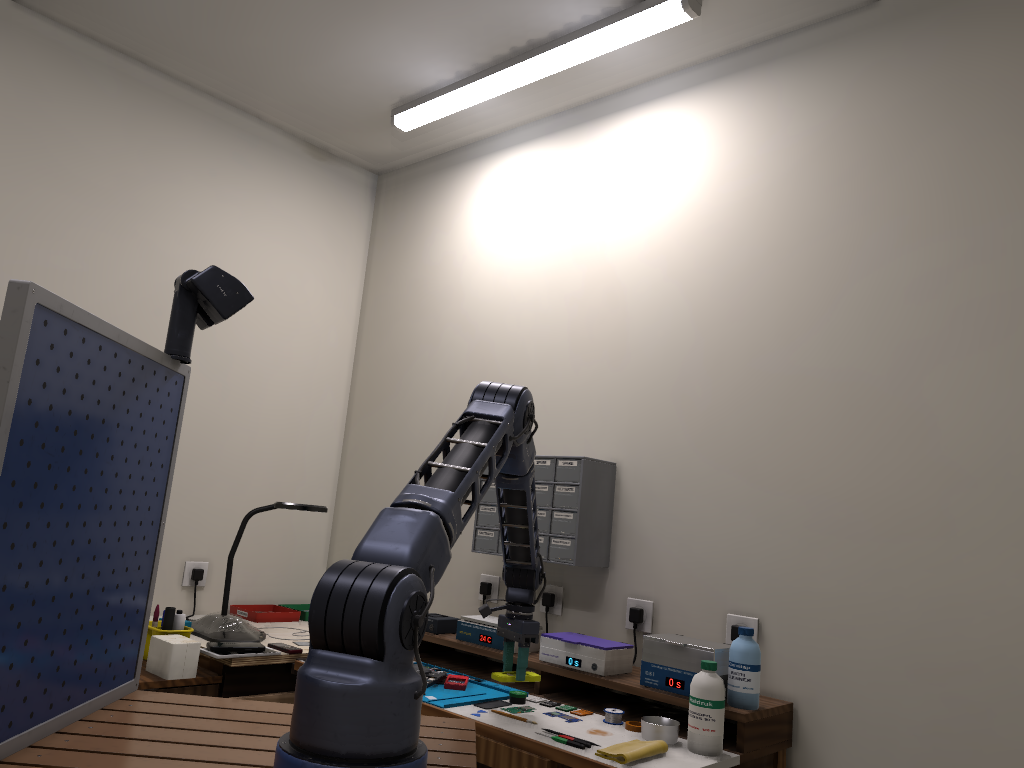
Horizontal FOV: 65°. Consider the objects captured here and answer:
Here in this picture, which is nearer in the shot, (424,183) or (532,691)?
(532,691)

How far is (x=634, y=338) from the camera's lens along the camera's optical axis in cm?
237.9

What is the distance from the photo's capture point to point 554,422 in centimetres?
252.4

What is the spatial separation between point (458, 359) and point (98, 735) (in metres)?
1.883

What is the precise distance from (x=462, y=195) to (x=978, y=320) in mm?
1856

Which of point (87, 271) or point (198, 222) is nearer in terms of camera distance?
point (87, 271)

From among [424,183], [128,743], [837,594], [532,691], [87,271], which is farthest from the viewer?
[424,183]

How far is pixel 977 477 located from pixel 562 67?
1573mm

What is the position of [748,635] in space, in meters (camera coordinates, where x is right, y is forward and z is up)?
(0.526, 1.779, -0.559)

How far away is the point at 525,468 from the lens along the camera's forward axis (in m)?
1.614

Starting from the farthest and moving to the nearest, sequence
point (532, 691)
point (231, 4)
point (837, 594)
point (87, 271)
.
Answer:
point (87, 271)
point (231, 4)
point (532, 691)
point (837, 594)

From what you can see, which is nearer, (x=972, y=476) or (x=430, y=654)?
(x=972, y=476)

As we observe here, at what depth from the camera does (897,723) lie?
1722mm

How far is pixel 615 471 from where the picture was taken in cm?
232.8

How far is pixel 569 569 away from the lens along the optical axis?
2378 mm

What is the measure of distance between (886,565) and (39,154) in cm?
264.1

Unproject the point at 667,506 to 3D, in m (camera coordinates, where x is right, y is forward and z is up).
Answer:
(0.427, 2.197, -0.336)

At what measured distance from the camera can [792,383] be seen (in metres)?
2.024

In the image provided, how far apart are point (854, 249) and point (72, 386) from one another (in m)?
1.733

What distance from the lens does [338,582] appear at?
1.065 m

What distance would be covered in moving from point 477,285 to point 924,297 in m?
1.505

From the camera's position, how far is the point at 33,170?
96.63 inches

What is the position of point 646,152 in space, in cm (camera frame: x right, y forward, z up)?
(41.7, 248.2, 71.8)
